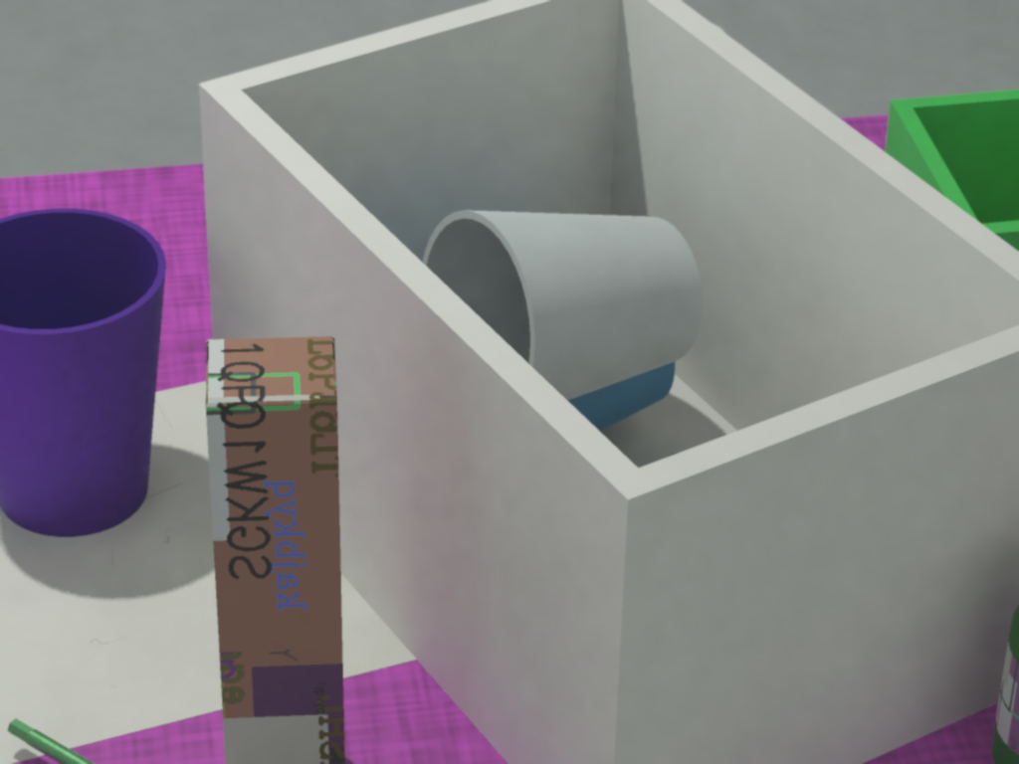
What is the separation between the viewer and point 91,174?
1.393 metres

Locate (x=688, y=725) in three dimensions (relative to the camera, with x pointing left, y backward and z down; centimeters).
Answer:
(-6.2, -100.5, 11.9)

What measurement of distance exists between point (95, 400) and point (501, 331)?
0.526 ft

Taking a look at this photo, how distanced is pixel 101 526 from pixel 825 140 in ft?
1.078

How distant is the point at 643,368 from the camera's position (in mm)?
1122

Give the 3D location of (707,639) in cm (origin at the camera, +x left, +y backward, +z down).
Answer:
(-6.7, -98.5, 8.7)

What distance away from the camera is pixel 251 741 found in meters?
1.017

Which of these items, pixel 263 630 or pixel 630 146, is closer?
pixel 263 630

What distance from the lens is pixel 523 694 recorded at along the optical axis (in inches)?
40.97

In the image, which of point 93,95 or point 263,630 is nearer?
point 263,630

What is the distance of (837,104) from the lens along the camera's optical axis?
298.2cm

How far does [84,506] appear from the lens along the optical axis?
3.812 feet

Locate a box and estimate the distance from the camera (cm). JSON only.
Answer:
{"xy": [277, 547], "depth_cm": 96.6}

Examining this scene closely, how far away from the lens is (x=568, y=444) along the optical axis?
950 millimetres

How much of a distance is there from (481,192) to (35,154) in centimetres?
172.2

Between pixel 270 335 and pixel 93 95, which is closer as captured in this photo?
pixel 270 335

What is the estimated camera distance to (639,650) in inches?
38.13

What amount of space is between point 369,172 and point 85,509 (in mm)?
178
